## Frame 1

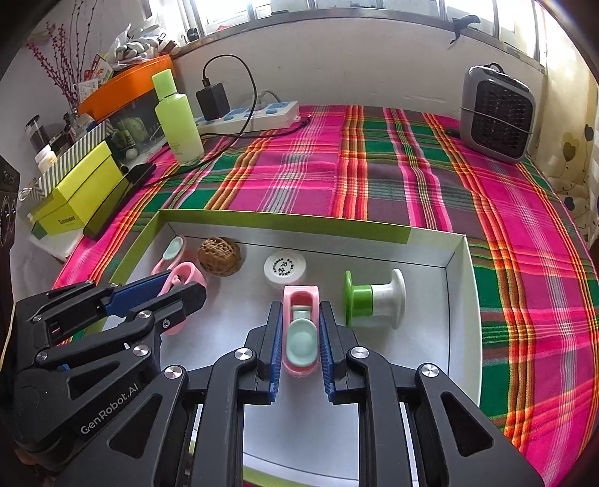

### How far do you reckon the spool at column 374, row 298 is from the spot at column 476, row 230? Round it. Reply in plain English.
Measured in 3D, the distance from the spool at column 374, row 298 to the spot at column 476, row 230 is 13 cm.

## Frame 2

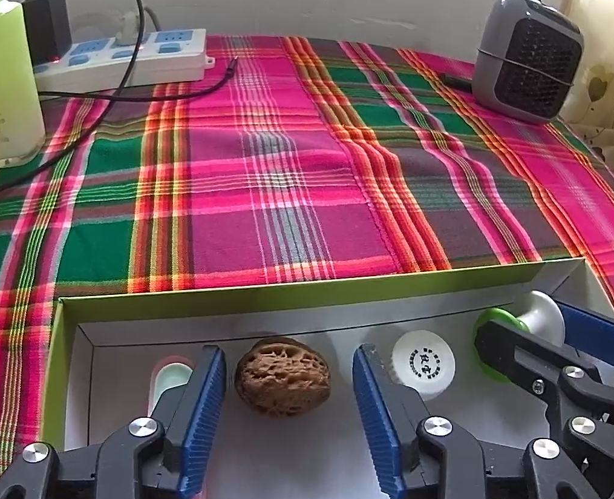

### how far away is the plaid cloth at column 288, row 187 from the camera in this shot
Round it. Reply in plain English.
The camera depth at the plaid cloth at column 288, row 187 is 21 cm.

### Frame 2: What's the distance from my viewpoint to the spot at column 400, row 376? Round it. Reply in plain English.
The spot at column 400, row 376 sits 12 cm from the camera.

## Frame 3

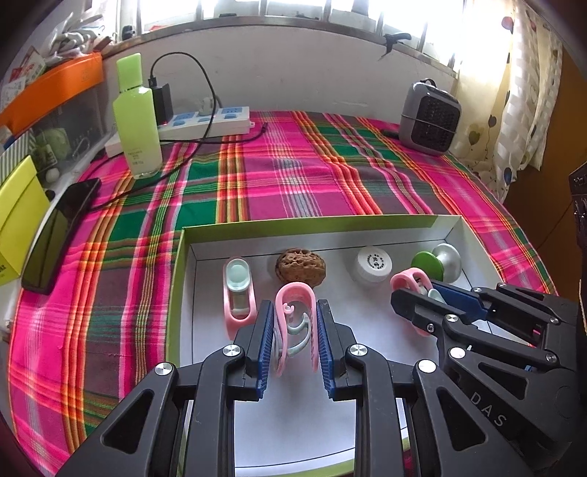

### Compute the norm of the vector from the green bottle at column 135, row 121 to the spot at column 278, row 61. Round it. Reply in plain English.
Taking depth into account, the green bottle at column 135, row 121 and the spot at column 278, row 61 are 36 cm apart.

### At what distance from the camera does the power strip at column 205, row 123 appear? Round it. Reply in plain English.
The power strip at column 205, row 123 lies at roughly 28 cm from the camera.

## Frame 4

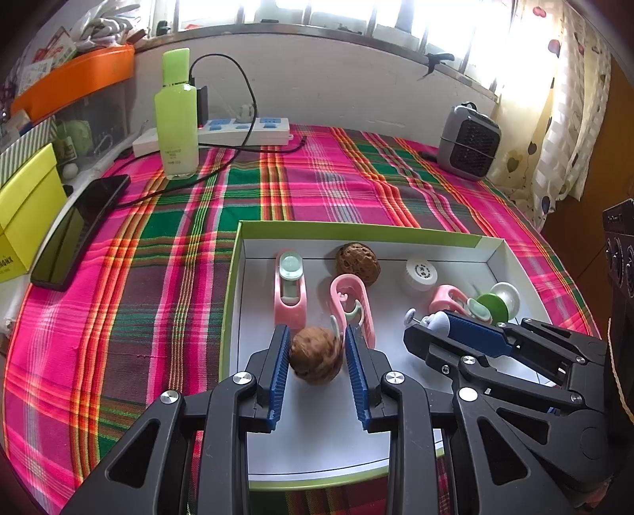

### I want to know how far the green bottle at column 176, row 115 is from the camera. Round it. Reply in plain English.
The green bottle at column 176, row 115 appears at a camera distance of 18 cm.

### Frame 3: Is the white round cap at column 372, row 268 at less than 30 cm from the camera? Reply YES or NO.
YES

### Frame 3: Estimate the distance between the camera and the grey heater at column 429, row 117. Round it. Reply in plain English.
The camera depth at the grey heater at column 429, row 117 is 29 cm.

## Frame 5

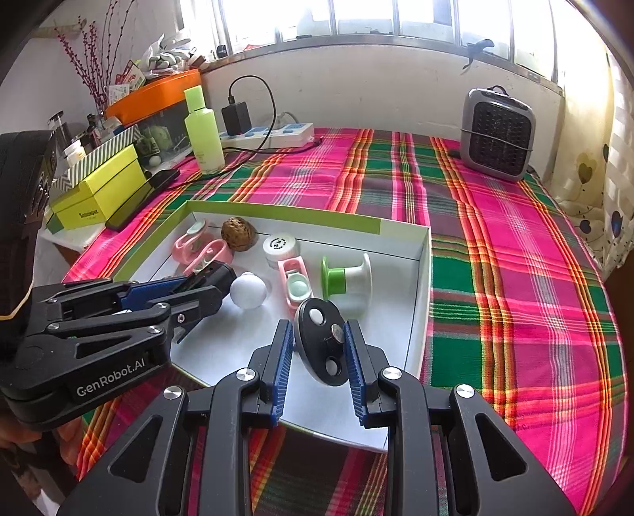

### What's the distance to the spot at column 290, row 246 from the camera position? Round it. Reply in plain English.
The camera is separated from the spot at column 290, row 246 by 19 cm.

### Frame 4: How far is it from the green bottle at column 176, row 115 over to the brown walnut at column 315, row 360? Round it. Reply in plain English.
Taking depth into account, the green bottle at column 176, row 115 and the brown walnut at column 315, row 360 are 26 cm apart.

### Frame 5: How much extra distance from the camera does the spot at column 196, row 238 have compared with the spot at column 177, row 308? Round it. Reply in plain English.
Relative to the spot at column 177, row 308, the spot at column 196, row 238 is further back by 9 cm.

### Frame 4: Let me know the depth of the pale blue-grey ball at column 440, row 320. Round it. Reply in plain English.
The distance from the camera to the pale blue-grey ball at column 440, row 320 is 14 cm.

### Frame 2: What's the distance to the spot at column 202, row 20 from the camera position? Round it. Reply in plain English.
The depth of the spot at column 202, row 20 is 40 cm.

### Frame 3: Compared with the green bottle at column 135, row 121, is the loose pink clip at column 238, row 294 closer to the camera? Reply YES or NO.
YES

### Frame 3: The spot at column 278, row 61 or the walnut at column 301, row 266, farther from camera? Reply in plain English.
In terms of distance to the camera, between the spot at column 278, row 61 and the walnut at column 301, row 266 the larger belongs to the spot at column 278, row 61.

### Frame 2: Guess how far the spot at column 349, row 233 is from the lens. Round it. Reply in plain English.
The spot at column 349, row 233 is at a depth of 19 cm.

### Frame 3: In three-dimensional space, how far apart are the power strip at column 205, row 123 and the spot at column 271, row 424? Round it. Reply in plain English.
Measured point to point, the power strip at column 205, row 123 and the spot at column 271, row 424 are 35 cm apart.

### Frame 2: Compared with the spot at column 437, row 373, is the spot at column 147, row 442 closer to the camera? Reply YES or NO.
YES

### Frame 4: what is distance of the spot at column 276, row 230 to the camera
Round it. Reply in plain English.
The spot at column 276, row 230 lies at roughly 16 cm from the camera.

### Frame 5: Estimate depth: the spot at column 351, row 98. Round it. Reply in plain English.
The picture puts the spot at column 351, row 98 at a depth of 46 cm.

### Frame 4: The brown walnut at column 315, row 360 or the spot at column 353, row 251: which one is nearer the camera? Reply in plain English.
Between the brown walnut at column 315, row 360 and the spot at column 353, row 251, the lens is nearest to the brown walnut at column 315, row 360.

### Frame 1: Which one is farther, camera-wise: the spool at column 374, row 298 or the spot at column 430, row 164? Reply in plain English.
Given the spool at column 374, row 298 and the spot at column 430, row 164, the farther one from the lens is the spot at column 430, row 164.

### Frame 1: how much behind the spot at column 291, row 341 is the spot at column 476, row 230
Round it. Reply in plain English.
From the camera, the spot at column 476, row 230 is more distant than the spot at column 291, row 341 by 6 cm.

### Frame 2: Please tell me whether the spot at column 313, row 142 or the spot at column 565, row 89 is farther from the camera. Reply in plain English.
Between the spot at column 313, row 142 and the spot at column 565, row 89, the object deeper in the scene is the spot at column 565, row 89.

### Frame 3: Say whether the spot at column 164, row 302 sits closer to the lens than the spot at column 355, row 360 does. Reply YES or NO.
NO

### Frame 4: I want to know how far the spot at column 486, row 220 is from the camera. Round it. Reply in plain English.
From the lens, the spot at column 486, row 220 is about 28 cm away.

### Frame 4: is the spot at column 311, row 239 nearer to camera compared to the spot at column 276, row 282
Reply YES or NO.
NO

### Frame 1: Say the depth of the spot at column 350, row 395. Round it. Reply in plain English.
Seen from the camera, the spot at column 350, row 395 lies at a depth of 6 cm.

